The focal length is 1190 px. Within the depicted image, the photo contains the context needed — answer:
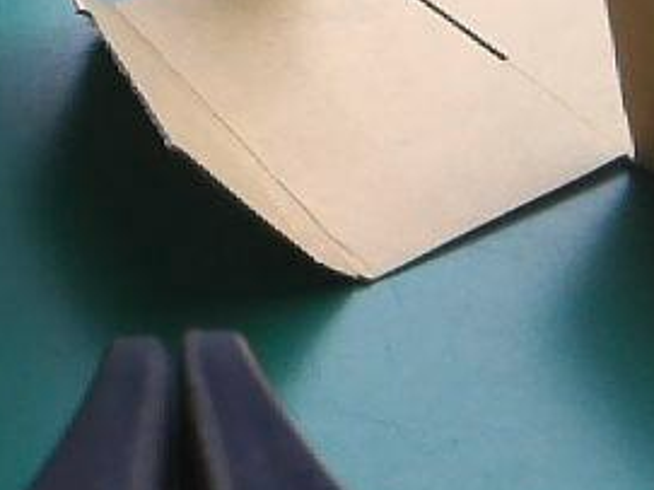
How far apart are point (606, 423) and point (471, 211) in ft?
0.271

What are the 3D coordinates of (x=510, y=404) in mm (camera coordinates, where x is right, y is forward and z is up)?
(47, 333, -41)

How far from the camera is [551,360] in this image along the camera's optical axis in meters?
0.344

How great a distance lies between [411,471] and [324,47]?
18.5 cm

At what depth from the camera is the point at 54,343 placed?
0.344 meters

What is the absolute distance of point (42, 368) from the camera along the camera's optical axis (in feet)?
1.111

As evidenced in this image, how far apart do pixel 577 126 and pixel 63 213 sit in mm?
173

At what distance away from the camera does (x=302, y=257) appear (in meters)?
0.369

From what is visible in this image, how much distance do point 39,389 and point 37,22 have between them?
187mm

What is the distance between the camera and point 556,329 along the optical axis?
0.352 m

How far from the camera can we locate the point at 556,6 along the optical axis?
1.522ft

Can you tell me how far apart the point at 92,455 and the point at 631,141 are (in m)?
0.337

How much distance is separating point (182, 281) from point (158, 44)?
0.124m

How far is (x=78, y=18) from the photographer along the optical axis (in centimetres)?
46.6

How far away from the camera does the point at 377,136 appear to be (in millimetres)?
410

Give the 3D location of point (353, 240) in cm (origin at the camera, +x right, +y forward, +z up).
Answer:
(0.8, 37.4, 0.2)

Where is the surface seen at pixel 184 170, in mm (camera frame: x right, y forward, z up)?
(-47, 399, 25)

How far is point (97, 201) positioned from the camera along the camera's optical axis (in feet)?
1.273
